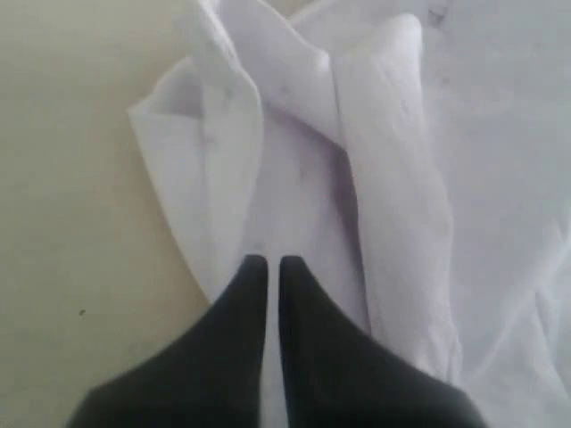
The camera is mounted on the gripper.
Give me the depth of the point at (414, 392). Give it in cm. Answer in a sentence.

In this image, the depth of the point at (414, 392) is roughly 6.4 cm.

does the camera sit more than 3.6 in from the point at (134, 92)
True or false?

True

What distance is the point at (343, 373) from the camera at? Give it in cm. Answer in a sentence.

The camera is separated from the point at (343, 373) by 7.0 cm.

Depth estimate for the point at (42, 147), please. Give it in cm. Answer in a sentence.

Relative to the camera, the point at (42, 147) sits at a depth of 16.2 cm.

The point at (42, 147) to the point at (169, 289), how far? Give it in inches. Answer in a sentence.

The vector from the point at (42, 147) to the point at (169, 289) has a length of 2.8 in.

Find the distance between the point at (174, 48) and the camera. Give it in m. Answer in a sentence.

The range from the camera to the point at (174, 48) is 0.185 m.

